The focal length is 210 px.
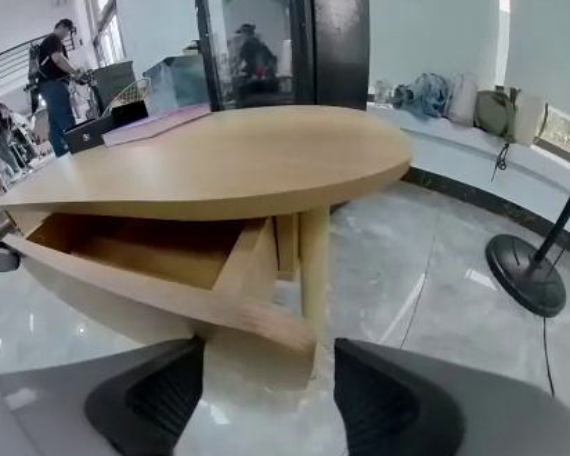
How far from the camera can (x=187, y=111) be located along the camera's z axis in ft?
1.385

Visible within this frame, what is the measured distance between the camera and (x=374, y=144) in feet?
0.646

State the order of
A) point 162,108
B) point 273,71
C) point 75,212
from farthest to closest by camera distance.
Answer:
point 162,108 → point 273,71 → point 75,212

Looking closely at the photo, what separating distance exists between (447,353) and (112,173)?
75.2cm

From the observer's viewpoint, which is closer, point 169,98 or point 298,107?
point 298,107

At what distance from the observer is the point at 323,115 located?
0.356 meters

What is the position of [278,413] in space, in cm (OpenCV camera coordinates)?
(-0.5, 38.4, 34.4)

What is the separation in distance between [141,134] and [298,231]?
0.365 m

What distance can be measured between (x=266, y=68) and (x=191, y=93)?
3.536 ft

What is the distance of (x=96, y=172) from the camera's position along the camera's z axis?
21.0 cm

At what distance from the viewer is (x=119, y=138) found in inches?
13.75

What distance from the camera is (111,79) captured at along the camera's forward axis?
5.466 ft

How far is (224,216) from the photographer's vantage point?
0.411ft

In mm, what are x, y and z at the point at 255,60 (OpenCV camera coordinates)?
(-80, -511, 539)

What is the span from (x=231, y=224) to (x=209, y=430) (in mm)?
434

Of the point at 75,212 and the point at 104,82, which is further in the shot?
the point at 104,82

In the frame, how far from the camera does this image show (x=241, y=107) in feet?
2.236

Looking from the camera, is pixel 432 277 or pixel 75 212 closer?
pixel 75 212

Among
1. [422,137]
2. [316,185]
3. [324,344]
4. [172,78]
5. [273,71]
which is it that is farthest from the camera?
[172,78]

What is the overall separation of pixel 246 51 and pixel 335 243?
2.296 ft

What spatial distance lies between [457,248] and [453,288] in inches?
9.09

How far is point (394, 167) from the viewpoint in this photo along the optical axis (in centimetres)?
15.1

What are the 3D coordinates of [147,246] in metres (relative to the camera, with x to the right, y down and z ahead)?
(-0.184, 0.024, 0.246)
